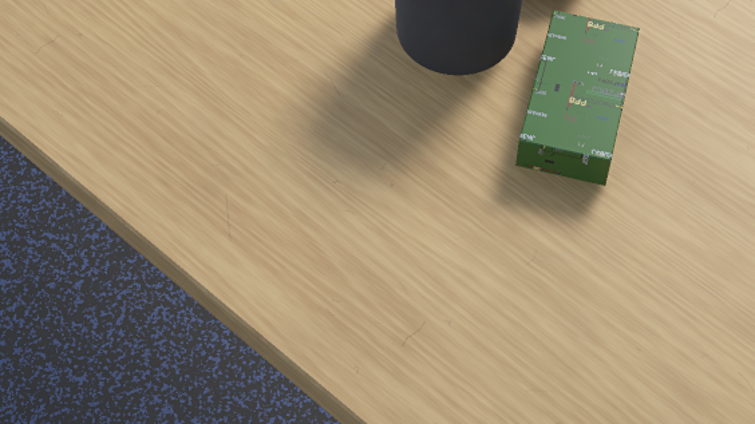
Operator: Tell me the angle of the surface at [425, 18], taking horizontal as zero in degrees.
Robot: 89
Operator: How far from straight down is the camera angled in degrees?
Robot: 31
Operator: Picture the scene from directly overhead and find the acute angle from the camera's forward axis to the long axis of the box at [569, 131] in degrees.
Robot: 16
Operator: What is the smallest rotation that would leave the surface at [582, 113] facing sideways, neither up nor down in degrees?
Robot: 90
